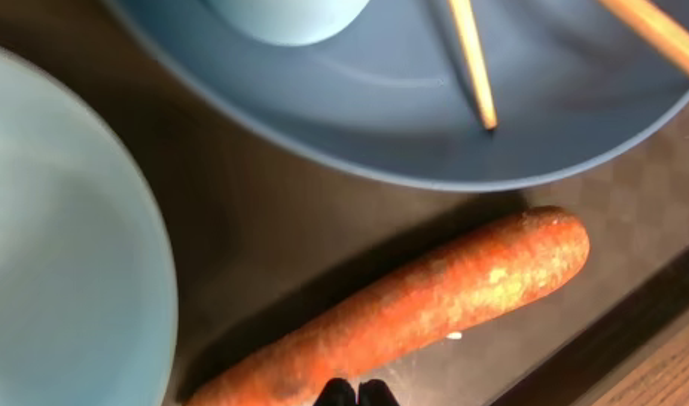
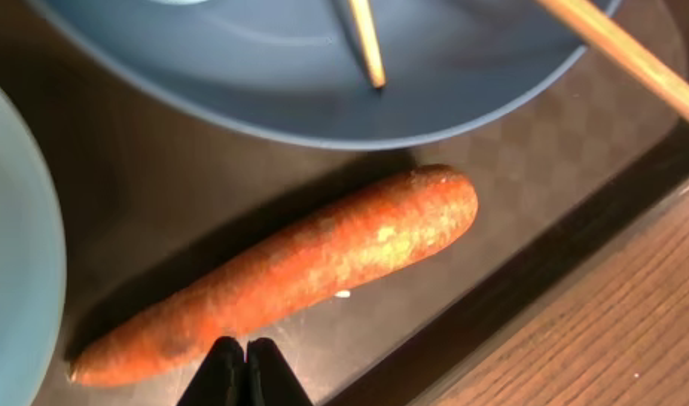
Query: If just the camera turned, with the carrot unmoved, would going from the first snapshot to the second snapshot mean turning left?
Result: No
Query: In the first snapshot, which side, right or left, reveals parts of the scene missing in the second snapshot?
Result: Left
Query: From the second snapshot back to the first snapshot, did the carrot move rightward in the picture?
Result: Yes
